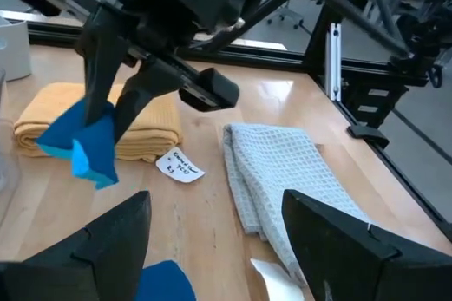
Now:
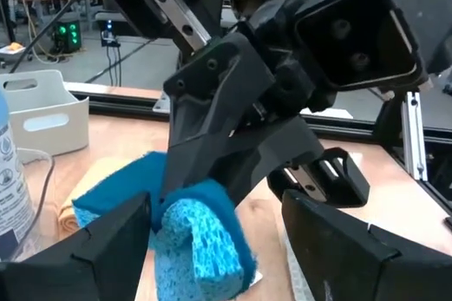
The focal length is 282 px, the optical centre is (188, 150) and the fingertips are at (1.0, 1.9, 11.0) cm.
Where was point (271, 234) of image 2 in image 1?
[213, 143]
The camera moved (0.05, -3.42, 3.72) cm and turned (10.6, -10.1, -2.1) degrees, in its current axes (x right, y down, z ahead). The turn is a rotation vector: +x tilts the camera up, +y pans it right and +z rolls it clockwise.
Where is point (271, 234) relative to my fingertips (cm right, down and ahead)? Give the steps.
Match in image 1: (213, 143)
Lens distortion: small
Corrected for the turn = (213, 143) rotated by (-10.6, 10.1, 2.1) degrees = (265, 198)
Shift in y = 198 - 234 = -36 px
Pixels from centre = 198 - 150 = 48 px
Depth = (focal length · move down - pixels from centre · move ahead) / shift = (282 · (-3.42) - 48 · 3.72) / (-36) = (-964.44 - 178.56) / (-36) = -1143 / (-36) = 31.8 cm
Right of the camera = (x - centre x) · depth / focal length = (271 - 188) · 31.8 / 282 = 9.4 cm
Down from the camera = (y - centre y) · depth / focal length = (234 - 150) · 31.8 / 282 = 9.5 cm
From the fingertips = (right, down, depth) - fingertips = (9.4, 9.5, 31.8) - (1.0, 1.9, 11.0) = (8.4, 7.6, 20.8) cm
Between the fingers? no
